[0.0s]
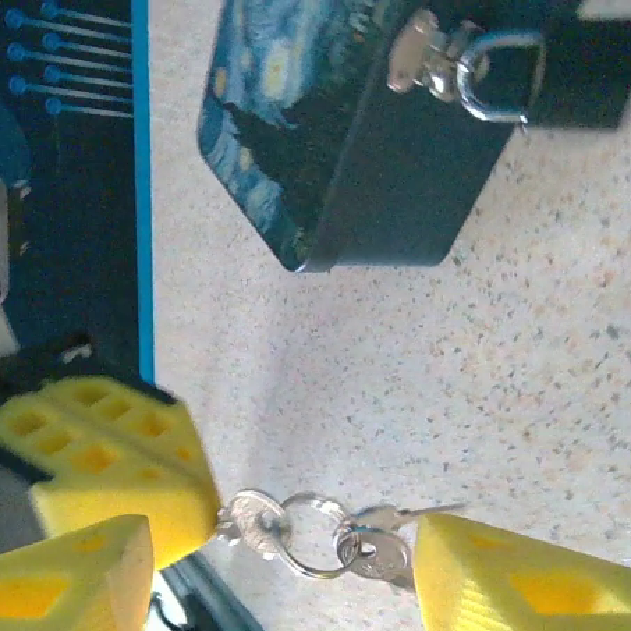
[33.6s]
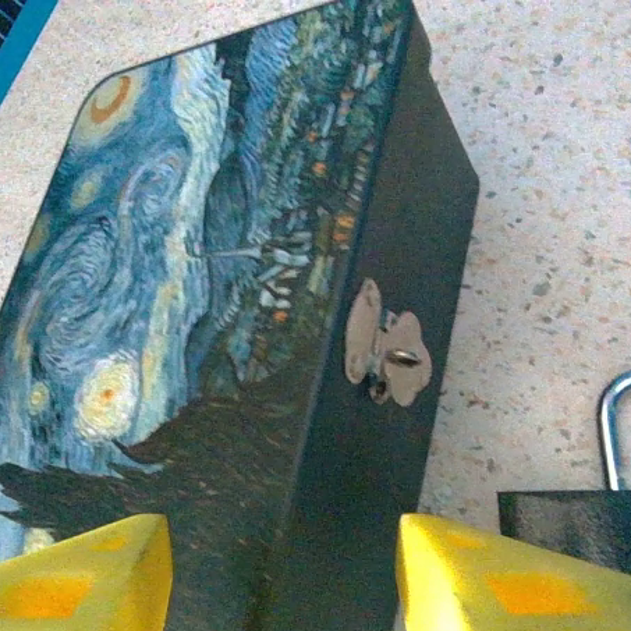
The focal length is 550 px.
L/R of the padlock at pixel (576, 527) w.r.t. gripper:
Right
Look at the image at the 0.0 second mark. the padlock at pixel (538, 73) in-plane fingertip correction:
Right by 79 millimeters, up by 72 millimeters
